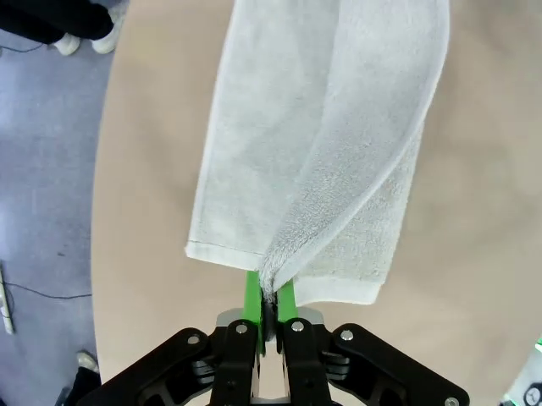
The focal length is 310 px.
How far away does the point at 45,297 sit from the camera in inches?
49.25

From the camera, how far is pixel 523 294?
0.918 ft

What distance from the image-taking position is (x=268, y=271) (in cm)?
14.3

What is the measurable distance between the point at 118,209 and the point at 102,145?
59 mm

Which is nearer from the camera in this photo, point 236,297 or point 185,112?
point 185,112

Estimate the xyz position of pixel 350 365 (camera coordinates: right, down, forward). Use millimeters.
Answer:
(28, 55, 95)

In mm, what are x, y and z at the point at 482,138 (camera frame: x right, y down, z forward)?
(203, -67, 239)

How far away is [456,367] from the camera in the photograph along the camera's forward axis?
298 millimetres

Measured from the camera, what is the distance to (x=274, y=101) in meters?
0.232

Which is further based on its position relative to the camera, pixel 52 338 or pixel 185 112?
pixel 52 338

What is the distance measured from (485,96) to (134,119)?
0.323m

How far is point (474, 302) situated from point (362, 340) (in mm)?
272

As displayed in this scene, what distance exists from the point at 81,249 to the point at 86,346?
1.904ft

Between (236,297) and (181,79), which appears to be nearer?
(181,79)

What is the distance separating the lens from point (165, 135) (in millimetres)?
236

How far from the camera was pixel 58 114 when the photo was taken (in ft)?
3.467

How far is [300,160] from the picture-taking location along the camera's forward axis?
242 mm
